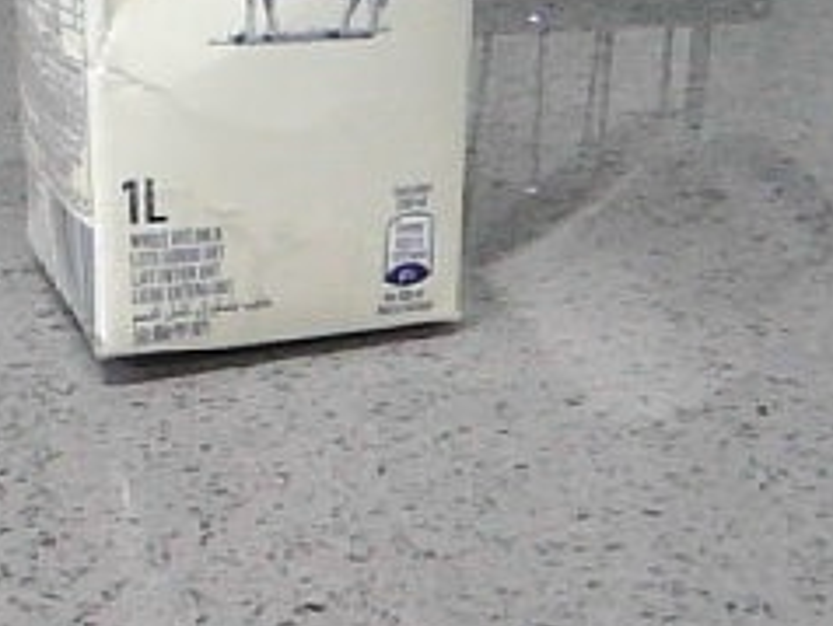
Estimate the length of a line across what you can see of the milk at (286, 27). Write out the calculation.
True size ~ 8.6 cm
Opposite edges: (19, 27), (474, 27)
Size in the image = 474 - 19 = 455 px
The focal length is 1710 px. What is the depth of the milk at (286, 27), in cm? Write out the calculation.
Depth = focal length * true size / size in the image = 1710 * 8.6 / 455 = 32.3 cm
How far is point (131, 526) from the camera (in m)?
0.280
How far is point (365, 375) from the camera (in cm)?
32.5
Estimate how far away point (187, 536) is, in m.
0.276
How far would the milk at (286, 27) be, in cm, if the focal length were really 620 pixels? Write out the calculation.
Depth = focal length * true size / size in the image = 620 * 8.6 / 455 = 11.7 cm
